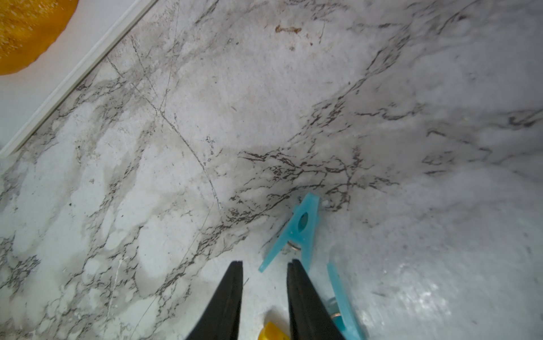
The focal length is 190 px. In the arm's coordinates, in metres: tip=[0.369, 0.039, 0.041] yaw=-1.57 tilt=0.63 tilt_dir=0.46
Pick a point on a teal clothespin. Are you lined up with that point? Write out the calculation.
Teal clothespin: at (298, 231)
Where the gripper would land if lowered straight down: (279, 253)
Offset right in the image ≈ 0.013 m
Offset up in the image ≈ 0.014 m
Image right, in the arm's axes = (cos(yaw), sin(yaw)) = (cos(-1.57), sin(-1.57)) = (0.001, -1.000)
Image up, in the arm's axes = (-sin(yaw), cos(yaw)) = (1.000, 0.001)
Move = offset right × image right + offset up × image up = 0.013 × (0.001, -1.000) + 0.014 × (1.000, 0.001) = (0.014, -0.013) m
Goal = tip + move = (0.369, 0.039) + (0.014, -0.013) = (0.383, 0.026) m
Distance to move = √(0.014² + (-0.013)²) = 0.019 m
Lined up (within 0.02 m)? 0.019 < 0.02, so yes
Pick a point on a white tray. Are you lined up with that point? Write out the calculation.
White tray: at (116, 19)
Where the gripper would land if lowered straight down: (279, 253)
Offset right in the image ≈ -0.156 m
Offset up in the image ≈ 0.184 m
Image right, in the arm's axes = (cos(yaw), sin(yaw)) = (cos(-1.57), sin(-1.57)) = (0.001, -1.000)
Image up, in the arm's axes = (-sin(yaw), cos(yaw)) = (1.000, 0.001)
Move = offset right × image right + offset up × image up = -0.156 × (0.001, -1.000) + 0.184 × (1.000, 0.001) = (0.184, 0.156) m
Goal = tip + move = (0.369, 0.039) + (0.184, 0.156) = (0.553, 0.195) m
Distance to move = √(0.184² + 0.156²) = 0.241 m
Lined up (within 0.02 m)? 0.241 ≥ 0.02, so no
